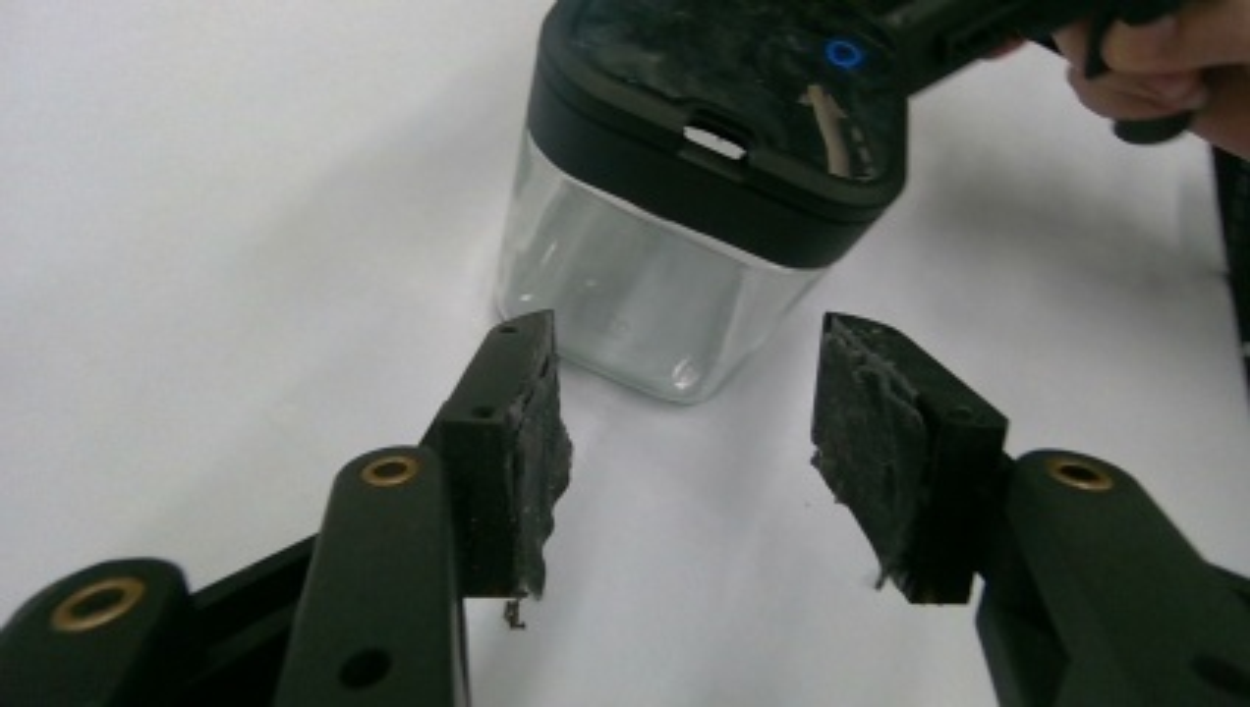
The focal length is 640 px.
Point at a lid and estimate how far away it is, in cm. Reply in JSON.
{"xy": [717, 110], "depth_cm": 11.5}
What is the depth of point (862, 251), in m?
0.240
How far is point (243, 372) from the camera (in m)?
0.154
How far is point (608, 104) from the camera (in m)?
0.110
